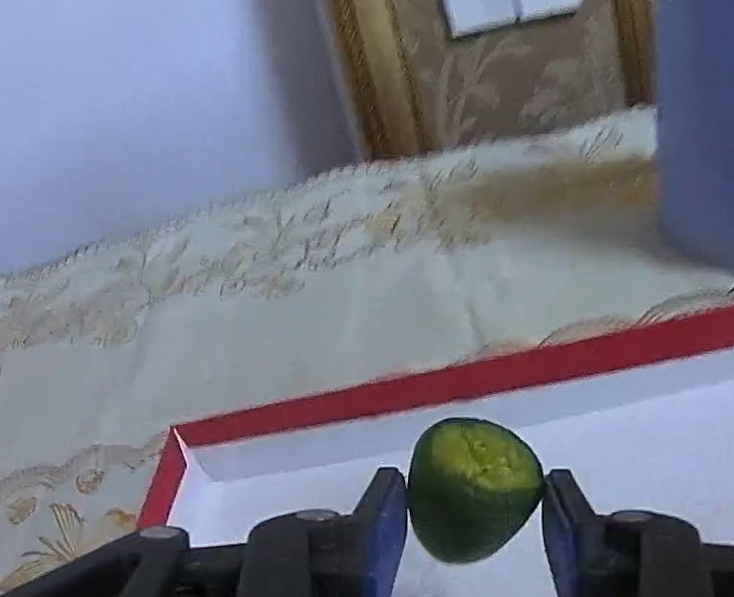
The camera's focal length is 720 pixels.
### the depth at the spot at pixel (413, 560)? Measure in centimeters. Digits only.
24.8

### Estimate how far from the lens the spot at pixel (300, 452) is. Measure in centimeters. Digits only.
30.4

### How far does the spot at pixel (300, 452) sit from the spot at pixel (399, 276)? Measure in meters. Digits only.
0.163

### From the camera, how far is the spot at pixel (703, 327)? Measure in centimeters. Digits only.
26.8

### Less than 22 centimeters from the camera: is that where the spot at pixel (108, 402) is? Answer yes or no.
No

